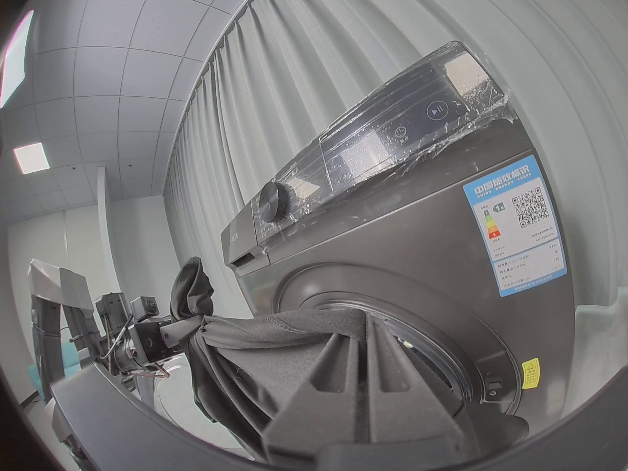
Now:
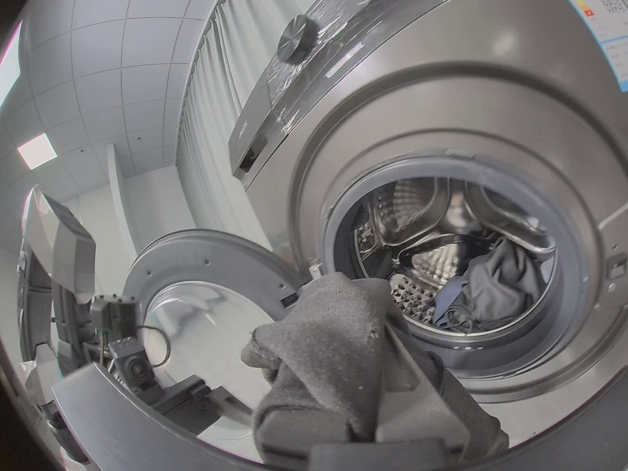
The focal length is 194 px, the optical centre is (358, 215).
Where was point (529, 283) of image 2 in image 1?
hidden
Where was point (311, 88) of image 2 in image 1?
[285, 245]
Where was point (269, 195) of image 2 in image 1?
[256, 291]
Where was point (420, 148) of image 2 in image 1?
[356, 305]
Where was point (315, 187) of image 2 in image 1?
[291, 300]
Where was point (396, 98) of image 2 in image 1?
[341, 273]
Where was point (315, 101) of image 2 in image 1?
[288, 254]
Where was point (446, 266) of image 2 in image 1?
hidden
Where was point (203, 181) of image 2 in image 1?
[189, 219]
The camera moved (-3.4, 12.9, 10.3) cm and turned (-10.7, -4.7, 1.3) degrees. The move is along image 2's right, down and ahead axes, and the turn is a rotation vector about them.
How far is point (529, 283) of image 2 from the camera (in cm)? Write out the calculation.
In image 1: hidden, so can't triangulate
Depth by eye ≈ 25.3 cm
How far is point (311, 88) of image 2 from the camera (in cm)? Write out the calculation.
In image 1: (285, 245)
Lens distortion: too large to triangulate
Depth by eye ≈ 18.2 cm
